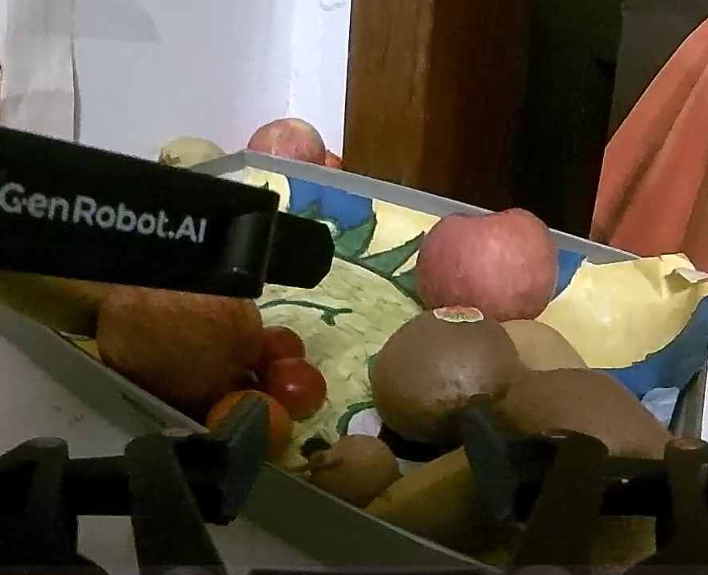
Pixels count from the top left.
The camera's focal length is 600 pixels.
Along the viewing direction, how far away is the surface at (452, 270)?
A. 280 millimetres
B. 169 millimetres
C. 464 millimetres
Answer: A.
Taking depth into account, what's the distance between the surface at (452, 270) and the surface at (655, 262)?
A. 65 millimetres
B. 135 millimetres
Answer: B.
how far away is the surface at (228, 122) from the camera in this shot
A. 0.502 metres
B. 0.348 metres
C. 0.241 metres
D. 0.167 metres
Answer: A.
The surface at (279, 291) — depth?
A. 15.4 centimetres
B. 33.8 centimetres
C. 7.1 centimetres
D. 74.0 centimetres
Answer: B.
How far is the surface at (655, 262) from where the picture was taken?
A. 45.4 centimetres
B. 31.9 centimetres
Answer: B.
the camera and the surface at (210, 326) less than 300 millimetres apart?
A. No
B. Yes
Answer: B.
